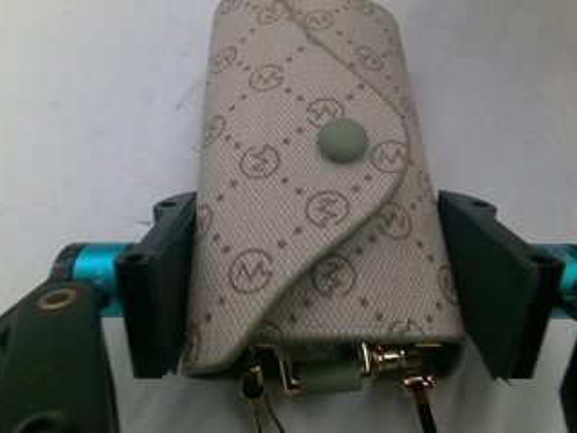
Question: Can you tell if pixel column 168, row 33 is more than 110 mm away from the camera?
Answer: yep

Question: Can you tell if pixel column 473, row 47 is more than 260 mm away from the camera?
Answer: nope

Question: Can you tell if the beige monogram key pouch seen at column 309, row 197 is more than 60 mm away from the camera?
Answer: yep

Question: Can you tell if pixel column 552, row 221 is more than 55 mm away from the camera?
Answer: yep

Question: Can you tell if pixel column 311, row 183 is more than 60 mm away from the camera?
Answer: yep

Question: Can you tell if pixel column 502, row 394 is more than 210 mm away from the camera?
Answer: nope

